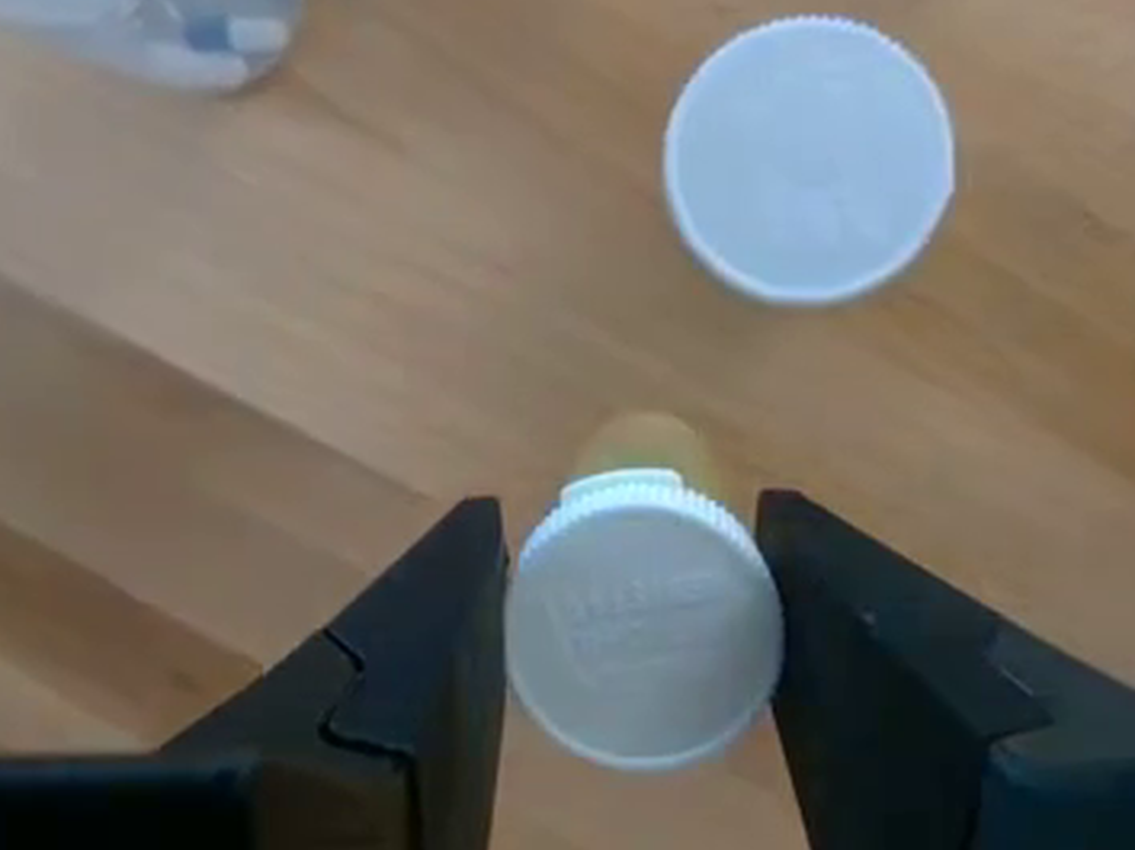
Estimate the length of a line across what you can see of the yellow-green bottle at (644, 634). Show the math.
True span: about 2.8 cm
Edge pixels: (568, 482), (704, 755)
Span in pixels = sqrt((704 - 568)^2 + (755 - 482)^2) = 305 px
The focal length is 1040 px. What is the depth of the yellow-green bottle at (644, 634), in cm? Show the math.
Distance from the camera = focal length * true span / span in pixels = 1040 * 2.8 / 305 = 9.5 cm
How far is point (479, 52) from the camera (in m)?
0.160
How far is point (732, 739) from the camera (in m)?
0.096
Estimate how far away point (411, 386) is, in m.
0.166
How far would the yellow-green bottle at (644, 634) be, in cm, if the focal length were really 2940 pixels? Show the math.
Distance from the camera = focal length * true span / span in pixels = 2940 * 2.8 / 305 = 27.0 cm
